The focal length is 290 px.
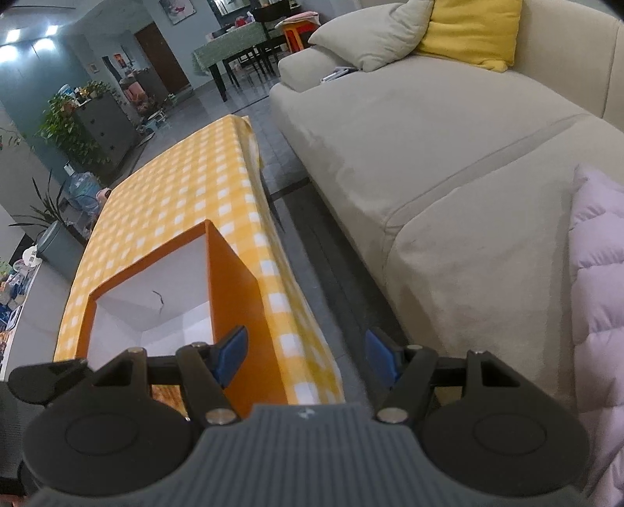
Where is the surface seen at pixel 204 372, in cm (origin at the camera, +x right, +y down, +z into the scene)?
(-2.9, 3.1, 7.4)

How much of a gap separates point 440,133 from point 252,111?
215.9 centimetres

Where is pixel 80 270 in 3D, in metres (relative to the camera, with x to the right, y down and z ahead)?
(-0.655, 0.026, 0.650)

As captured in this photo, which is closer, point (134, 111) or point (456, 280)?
point (456, 280)

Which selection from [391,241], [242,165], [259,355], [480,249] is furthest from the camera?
[242,165]

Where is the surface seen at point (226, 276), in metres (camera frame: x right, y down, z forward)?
(-0.079, 0.015, 0.274)

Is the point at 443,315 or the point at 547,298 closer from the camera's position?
the point at 547,298

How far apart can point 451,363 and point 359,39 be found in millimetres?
1031

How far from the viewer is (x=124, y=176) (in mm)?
2495

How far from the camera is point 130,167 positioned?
8.641 feet

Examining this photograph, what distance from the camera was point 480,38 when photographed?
0.525 meters

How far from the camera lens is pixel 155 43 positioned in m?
3.394

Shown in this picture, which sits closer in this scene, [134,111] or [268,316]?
[268,316]

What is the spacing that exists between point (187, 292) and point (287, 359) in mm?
167

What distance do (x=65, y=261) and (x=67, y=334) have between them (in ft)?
4.396

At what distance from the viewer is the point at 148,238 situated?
574 mm

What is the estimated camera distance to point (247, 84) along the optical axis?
10.017ft

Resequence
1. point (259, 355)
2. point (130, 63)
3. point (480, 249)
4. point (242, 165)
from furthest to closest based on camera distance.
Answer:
point (130, 63) > point (242, 165) > point (480, 249) > point (259, 355)

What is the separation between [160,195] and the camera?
69.5 cm

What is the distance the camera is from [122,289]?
328 mm

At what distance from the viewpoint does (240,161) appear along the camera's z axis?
637mm

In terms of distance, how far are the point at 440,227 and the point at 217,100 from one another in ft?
11.501

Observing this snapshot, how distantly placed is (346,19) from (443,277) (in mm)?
1043
